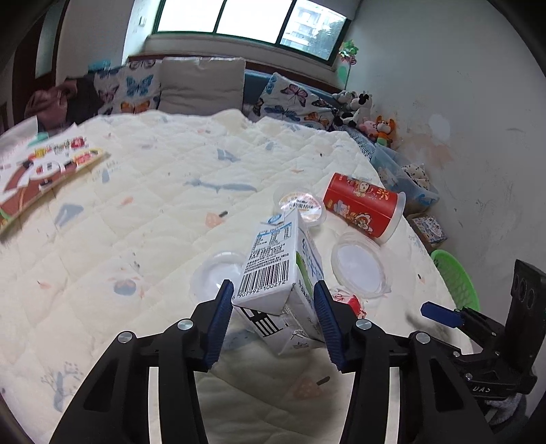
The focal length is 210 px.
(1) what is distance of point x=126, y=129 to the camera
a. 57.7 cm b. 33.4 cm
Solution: b
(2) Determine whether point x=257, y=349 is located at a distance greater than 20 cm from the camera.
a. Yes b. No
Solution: b
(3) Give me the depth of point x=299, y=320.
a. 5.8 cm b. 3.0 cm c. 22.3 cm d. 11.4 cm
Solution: d
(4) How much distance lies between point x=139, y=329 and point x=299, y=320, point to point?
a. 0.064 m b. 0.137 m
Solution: b
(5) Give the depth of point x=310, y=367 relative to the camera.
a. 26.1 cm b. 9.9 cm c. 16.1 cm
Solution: c
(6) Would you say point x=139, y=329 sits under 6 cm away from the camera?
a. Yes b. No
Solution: b
